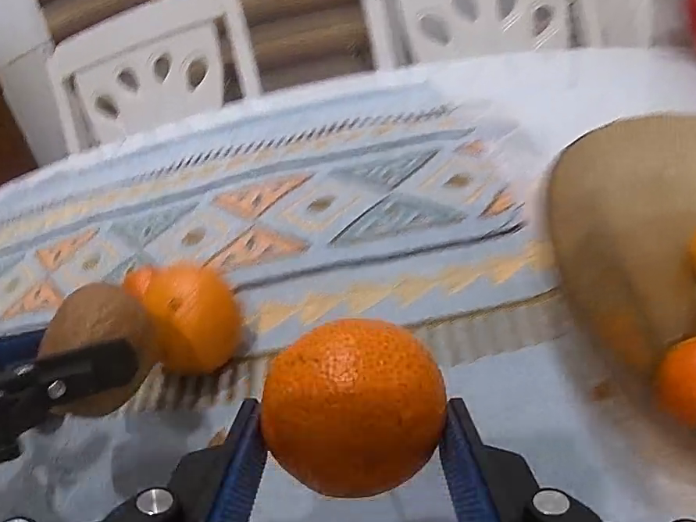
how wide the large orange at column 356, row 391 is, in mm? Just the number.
43
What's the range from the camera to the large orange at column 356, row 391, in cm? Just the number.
10.2
